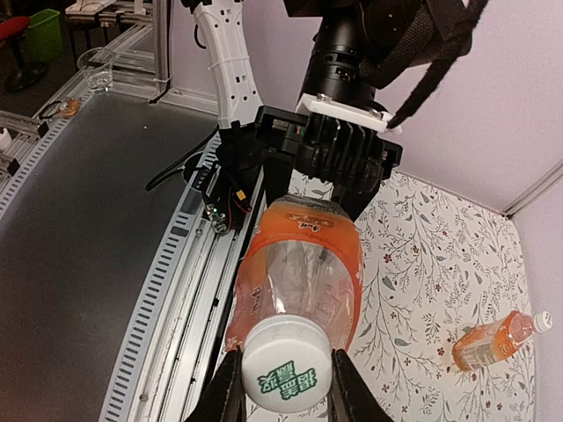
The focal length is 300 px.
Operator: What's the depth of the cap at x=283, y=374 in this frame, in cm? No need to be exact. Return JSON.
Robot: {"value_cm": 8}
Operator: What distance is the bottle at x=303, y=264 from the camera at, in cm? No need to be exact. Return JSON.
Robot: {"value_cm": 12}
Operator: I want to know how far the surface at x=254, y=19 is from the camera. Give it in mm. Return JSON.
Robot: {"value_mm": 483}
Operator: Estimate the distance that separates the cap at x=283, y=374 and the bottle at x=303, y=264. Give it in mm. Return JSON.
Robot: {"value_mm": 49}
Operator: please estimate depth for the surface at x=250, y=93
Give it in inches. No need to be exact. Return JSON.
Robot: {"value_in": 16}
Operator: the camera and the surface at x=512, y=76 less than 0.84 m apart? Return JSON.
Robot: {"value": true}
